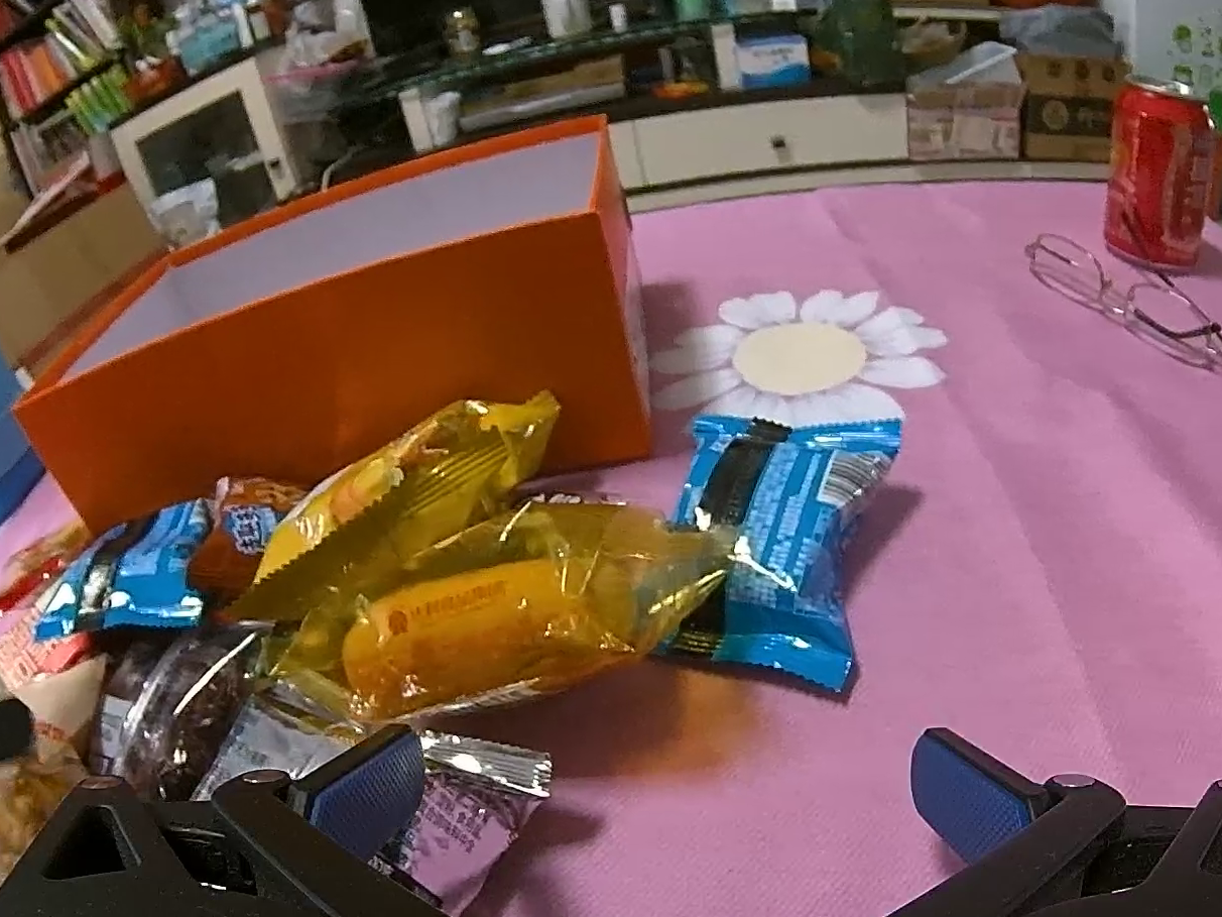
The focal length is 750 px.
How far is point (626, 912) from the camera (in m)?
0.168
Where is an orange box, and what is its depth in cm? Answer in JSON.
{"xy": [285, 344], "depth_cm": 23.8}
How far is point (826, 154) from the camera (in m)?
1.382
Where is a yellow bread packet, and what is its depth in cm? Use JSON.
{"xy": [548, 594], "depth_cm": 16.8}
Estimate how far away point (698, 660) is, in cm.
22.0
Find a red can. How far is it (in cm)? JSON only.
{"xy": [1159, 181], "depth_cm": 31.9}
